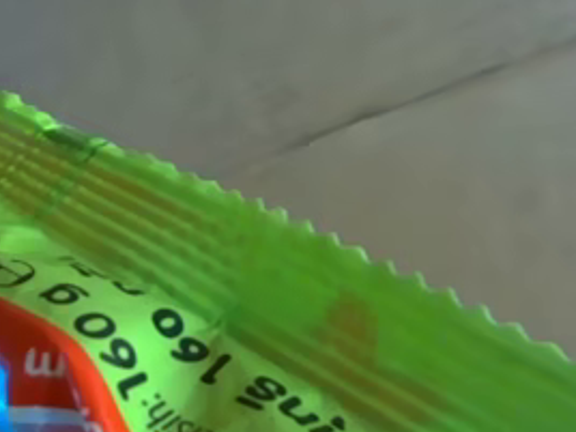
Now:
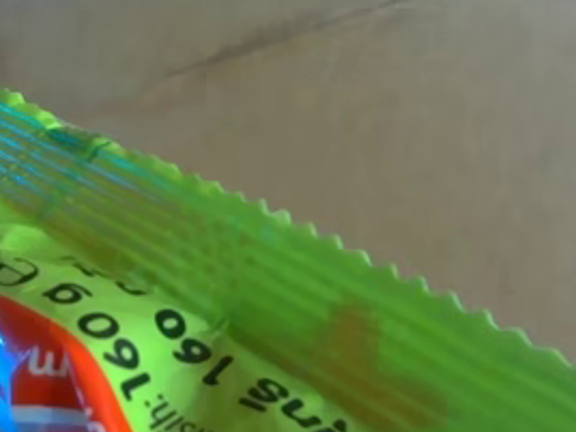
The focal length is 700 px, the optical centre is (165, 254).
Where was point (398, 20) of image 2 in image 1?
[269, 172]
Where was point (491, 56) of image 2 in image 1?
[360, 198]
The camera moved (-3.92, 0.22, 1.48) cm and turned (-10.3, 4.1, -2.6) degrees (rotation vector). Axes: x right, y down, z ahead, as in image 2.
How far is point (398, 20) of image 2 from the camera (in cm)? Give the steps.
Same point in image 1: (269, 172)
Lens distortion: small
With the camera's turn undone = (269, 172) rotated by (10.3, -4.1, 2.6) degrees = (228, 45)
Parallax in x = 228 - 398 = -170 px
Pixels from centre = 228 - 165 = 63 px
Depth = (focal length * move right - pixels from centre * move ahead) / parallax = (700 * (-3.92) - 63 * 1.48) / (-170) = (-2744 - 93.24) / (-170) = -2837.24 / (-170) = 16.7 cm
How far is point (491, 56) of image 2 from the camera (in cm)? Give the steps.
Same point in image 1: (360, 198)
Lens distortion: small
With the camera's turn undone = (360, 198) rotated by (10.3, -4.1, 2.6) degrees = (317, 78)
Parallax in x = 317 - 491 = -174 px
Pixels from centre = 317 - 165 = 152 px
Depth = (focal length * move right - pixels from centre * move ahead) / parallax = (700 * (-3.92) - 152 * 1.48) / (-174) = (-2744 - 224.96) / (-174) = -2968.96 / (-174) = 17.1 cm
